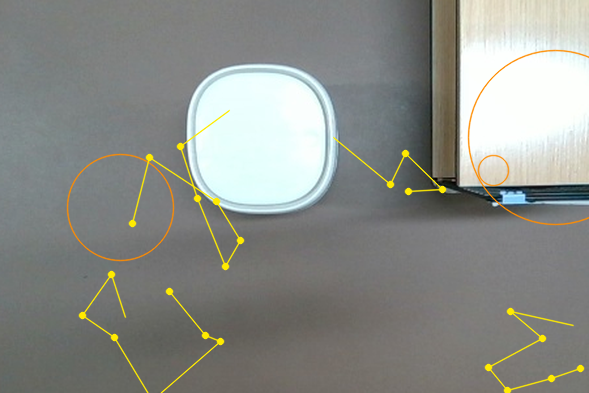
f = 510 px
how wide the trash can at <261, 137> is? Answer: 13.2 centimetres
